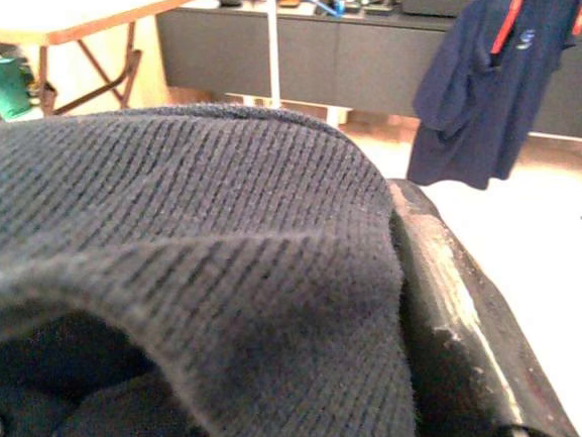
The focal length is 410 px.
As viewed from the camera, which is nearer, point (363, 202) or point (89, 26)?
point (363, 202)

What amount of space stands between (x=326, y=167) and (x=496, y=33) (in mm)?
1071

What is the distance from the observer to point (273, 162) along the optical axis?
0.06 meters

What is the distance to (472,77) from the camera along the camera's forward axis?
3.293 feet

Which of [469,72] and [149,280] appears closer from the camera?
[149,280]

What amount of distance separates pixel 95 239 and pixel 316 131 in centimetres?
3.6

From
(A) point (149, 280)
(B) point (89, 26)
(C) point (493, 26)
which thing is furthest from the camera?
(C) point (493, 26)

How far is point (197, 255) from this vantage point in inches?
2.06

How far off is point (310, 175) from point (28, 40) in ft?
2.31

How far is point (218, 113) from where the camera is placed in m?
0.07

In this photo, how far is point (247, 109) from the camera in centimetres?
7.4

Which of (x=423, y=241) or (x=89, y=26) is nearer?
(x=423, y=241)

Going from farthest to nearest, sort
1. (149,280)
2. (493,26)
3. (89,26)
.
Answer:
(493,26)
(89,26)
(149,280)

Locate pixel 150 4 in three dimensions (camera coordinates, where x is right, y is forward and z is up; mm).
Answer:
(-273, 789, 417)

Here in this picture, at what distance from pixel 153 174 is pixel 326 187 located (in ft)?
0.08

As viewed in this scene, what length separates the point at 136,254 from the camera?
0.167 ft

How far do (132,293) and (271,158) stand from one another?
0.087 ft

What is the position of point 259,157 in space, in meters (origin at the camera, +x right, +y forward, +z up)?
(-0.005, 0.060, 0.009)

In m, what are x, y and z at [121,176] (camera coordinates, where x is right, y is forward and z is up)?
(-0.023, 0.056, 0.006)

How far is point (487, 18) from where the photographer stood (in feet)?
3.02

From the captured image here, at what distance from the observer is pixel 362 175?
0.06 meters

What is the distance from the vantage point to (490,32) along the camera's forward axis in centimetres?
93.1
